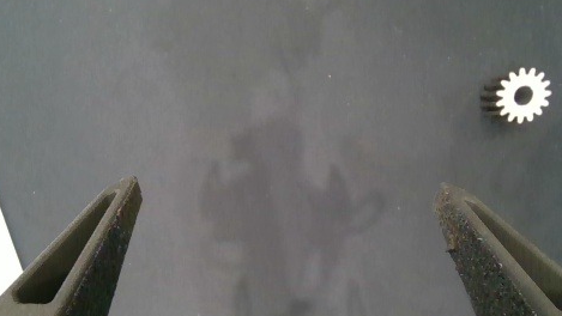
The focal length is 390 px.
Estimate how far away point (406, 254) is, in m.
0.365
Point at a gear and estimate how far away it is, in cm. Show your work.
Pixel: (514, 97)
Endpoints: (516, 73), (516, 121)
Apparent size = 121 − 73 = 48 px
Physical size ≈ 3.8 cm
Depth = focal length × physical size / apparent size = 390 × 3.8 / 48 = 30.9 cm
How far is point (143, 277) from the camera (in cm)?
37.8
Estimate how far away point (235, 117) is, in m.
0.344
